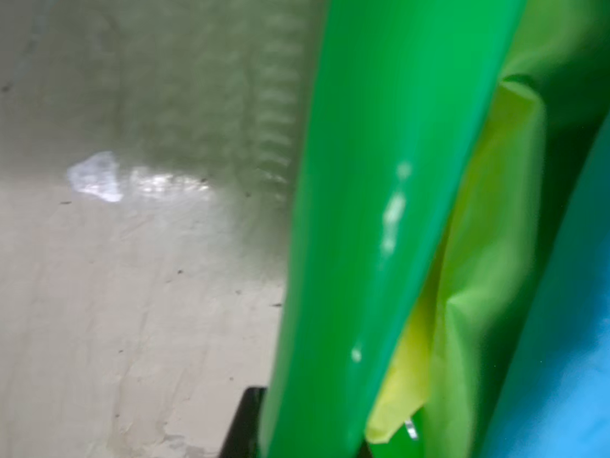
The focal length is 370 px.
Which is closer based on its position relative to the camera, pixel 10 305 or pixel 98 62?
pixel 98 62

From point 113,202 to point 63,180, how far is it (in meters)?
0.016

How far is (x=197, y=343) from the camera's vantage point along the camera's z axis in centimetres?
16.9

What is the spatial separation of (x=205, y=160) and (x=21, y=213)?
62mm

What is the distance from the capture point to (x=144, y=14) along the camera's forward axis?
0.101 m

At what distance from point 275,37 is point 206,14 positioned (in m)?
0.021

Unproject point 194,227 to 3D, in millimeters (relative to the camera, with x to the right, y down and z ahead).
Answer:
(-42, -1, 139)

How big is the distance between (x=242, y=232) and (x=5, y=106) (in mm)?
82

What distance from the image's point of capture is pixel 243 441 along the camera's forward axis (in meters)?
0.077

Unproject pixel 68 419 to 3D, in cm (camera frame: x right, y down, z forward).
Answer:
(-10.7, 8.0, 17.3)

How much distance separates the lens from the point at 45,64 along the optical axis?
0.334 feet

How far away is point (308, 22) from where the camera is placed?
11.2 cm

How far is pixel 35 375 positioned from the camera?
15.6 cm

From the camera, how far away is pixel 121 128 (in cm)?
11.5

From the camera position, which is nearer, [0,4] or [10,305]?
[0,4]

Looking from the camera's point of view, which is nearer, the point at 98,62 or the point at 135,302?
the point at 98,62

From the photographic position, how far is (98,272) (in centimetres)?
13.9

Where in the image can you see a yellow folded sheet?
(487,246)
